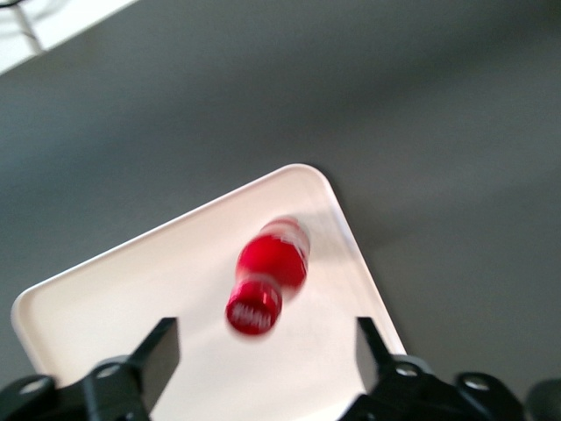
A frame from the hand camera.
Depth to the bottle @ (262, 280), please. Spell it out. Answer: twenty-one centimetres
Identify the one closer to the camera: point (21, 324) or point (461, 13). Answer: point (461, 13)
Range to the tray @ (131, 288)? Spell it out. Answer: thirty-six centimetres
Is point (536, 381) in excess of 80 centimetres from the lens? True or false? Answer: false
